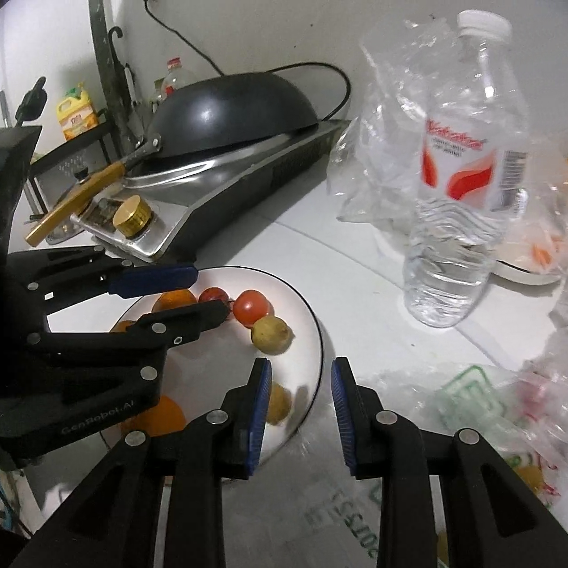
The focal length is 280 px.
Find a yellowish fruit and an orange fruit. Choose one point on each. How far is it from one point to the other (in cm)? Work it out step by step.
Yellowish fruit: pixel (271, 334), depth ~ 18.1 cm
Orange fruit: pixel (166, 301), depth ~ 19.5 cm
Offset in the image plane ~ 8.6 cm
Depth offset = 19.5 - 18.1 = 1.4 cm
Total distance = sqrt(offset in the image plane**2 + depth offset**2) = sqrt(8.6**2 + 1.4**2) = 8.7 cm
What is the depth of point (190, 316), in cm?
13.4
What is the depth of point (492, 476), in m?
0.048
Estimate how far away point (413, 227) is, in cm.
18.1
